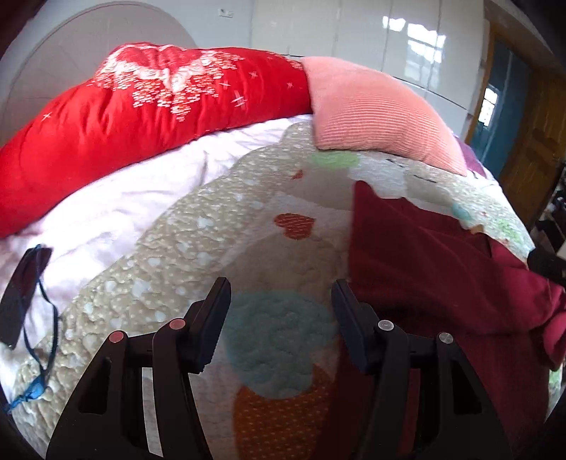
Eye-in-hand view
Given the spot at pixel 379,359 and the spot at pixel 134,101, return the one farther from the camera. It's the spot at pixel 134,101.
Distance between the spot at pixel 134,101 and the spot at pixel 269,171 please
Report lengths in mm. Around 243 mm.
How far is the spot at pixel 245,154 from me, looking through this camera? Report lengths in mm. 338 mm or so.
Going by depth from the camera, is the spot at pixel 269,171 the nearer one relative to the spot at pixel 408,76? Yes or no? yes
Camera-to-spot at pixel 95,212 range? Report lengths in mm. The spot at pixel 95,212 sits about 224 mm away.
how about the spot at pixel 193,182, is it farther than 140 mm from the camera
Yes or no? yes
